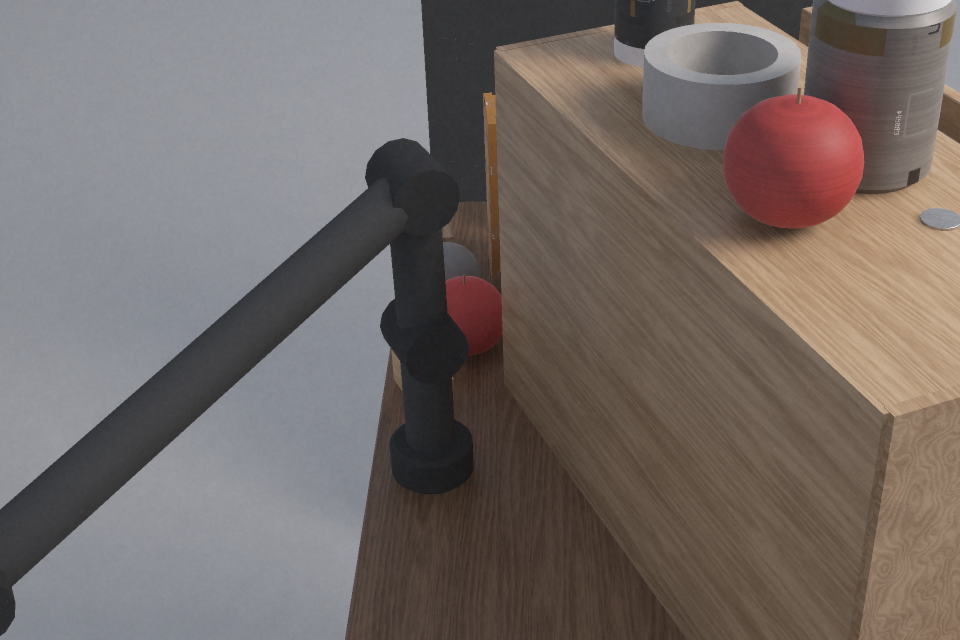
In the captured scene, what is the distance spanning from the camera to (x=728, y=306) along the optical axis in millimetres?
838

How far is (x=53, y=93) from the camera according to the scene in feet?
13.414

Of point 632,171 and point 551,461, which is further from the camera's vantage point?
point 551,461

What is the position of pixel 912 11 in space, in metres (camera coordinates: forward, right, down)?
(0.827, 0.253, -0.181)

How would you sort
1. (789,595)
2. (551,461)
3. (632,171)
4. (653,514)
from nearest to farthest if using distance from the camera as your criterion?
(789,595) → (632,171) → (653,514) → (551,461)

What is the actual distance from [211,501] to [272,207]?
3.592 feet

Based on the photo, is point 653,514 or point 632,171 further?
point 653,514

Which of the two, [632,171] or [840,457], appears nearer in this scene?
[840,457]

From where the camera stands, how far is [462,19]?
1.832 metres

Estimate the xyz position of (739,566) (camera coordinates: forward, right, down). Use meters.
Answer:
(0.909, 0.167, 0.159)

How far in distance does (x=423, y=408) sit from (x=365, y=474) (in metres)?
1.509

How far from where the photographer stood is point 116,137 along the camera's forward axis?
12.575 ft

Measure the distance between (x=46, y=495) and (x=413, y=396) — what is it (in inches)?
13.20

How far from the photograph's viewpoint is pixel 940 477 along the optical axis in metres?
0.746

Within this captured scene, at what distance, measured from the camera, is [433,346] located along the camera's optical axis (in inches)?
42.79

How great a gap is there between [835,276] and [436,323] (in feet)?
1.177

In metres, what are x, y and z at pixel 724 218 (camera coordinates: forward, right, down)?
(0.877, 0.152, -0.063)

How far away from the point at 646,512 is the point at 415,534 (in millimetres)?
197

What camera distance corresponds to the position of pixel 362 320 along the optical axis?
3.043 meters

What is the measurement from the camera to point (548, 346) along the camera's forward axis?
1152 millimetres

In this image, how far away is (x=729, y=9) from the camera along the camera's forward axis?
1163mm

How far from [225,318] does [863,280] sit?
416 millimetres

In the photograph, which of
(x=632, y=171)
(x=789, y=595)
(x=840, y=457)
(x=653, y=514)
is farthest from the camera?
(x=653, y=514)
